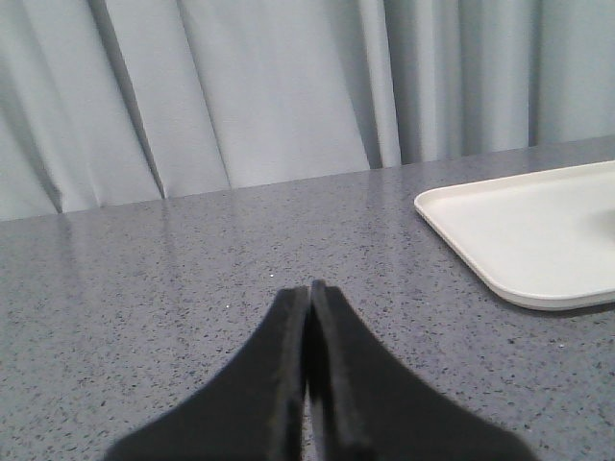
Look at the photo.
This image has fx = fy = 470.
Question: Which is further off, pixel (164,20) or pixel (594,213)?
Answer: pixel (164,20)

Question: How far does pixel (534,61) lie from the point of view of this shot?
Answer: 60.8 cm

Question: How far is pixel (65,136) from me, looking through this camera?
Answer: 59.1 cm

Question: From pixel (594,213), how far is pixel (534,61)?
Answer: 29.6 cm

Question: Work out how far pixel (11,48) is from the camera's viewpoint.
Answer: 54.4 cm

